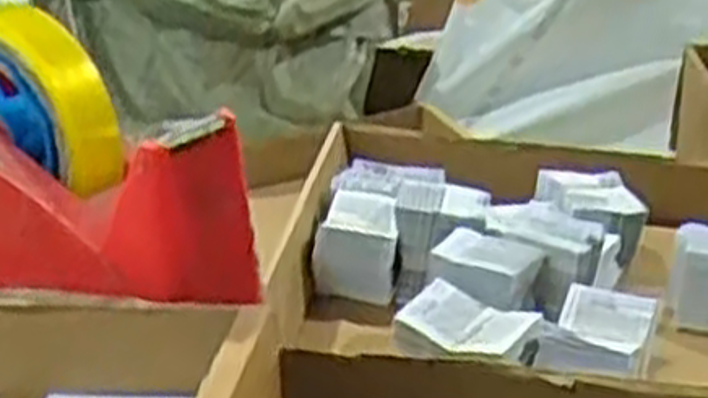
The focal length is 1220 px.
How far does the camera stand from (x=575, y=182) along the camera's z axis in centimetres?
94.3

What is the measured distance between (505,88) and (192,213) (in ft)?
3.855

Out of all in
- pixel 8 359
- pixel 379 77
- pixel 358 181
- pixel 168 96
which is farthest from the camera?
pixel 379 77

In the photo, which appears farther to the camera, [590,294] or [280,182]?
[280,182]

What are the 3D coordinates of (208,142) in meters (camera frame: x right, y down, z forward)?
(-0.052, -0.020, 0.439)

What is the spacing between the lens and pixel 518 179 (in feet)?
3.331

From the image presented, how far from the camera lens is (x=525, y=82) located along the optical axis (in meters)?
1.564

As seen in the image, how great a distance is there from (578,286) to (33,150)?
378mm

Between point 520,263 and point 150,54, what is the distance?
0.697 metres

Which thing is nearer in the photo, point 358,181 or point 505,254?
point 505,254

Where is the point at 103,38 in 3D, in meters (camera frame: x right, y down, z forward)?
(-0.281, -0.180, 1.382)

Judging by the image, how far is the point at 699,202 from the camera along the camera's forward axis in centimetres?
105.5

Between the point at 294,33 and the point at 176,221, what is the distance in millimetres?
939

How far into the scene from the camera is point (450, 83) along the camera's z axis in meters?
1.628

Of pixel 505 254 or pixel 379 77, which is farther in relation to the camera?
pixel 379 77

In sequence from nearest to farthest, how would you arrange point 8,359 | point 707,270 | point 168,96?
point 8,359 → point 707,270 → point 168,96

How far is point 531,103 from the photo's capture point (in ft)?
4.648

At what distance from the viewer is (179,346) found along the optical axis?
43.6 cm

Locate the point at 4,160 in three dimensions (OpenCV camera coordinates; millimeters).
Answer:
(-134, -15, 470)

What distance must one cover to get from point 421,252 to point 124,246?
397 mm

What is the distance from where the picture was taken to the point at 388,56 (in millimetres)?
1688

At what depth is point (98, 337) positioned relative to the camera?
439 mm

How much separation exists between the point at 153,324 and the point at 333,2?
977 mm
